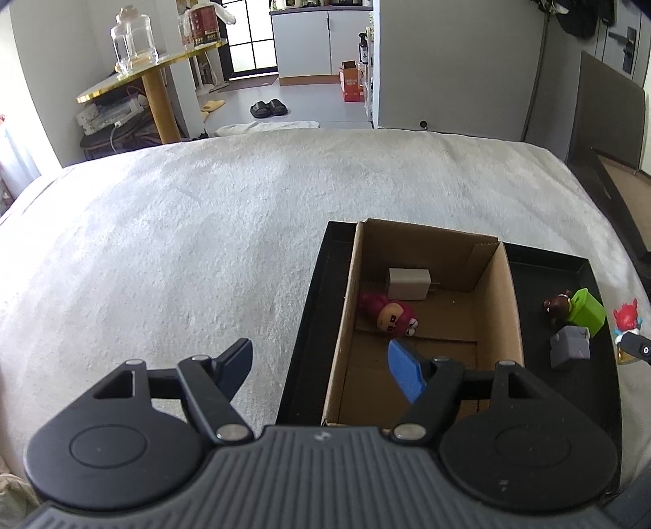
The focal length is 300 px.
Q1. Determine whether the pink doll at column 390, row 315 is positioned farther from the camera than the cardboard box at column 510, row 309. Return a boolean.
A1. true

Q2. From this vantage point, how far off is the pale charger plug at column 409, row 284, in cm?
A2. about 31.9 cm

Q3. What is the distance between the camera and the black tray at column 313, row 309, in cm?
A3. about 34.2 cm

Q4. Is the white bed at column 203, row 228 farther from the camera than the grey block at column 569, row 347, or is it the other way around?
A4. the white bed

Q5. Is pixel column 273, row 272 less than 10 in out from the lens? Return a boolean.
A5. false

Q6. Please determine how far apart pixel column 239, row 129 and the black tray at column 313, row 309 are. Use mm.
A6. about 1790 mm

